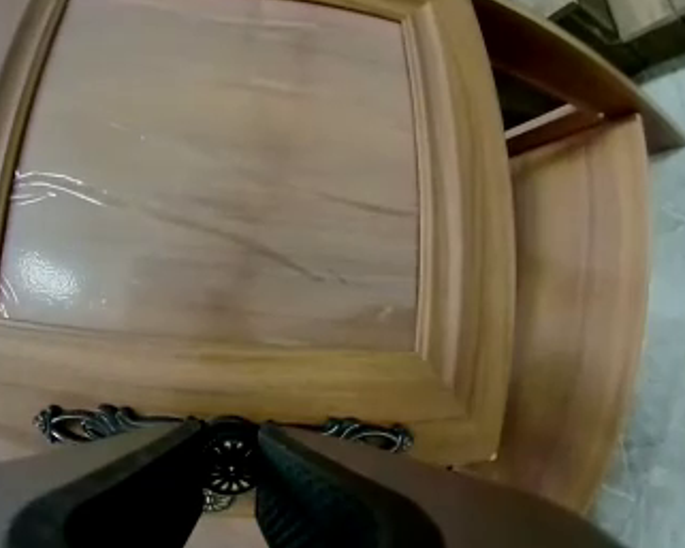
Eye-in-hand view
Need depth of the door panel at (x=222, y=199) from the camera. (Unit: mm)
135 millimetres
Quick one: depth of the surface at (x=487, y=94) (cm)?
19.2 centimetres
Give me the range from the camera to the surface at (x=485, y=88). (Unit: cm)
19.2 centimetres
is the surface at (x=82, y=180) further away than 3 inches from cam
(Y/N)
Y
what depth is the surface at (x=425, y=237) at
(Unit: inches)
6.8 inches
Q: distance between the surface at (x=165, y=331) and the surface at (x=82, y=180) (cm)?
8.1 centimetres
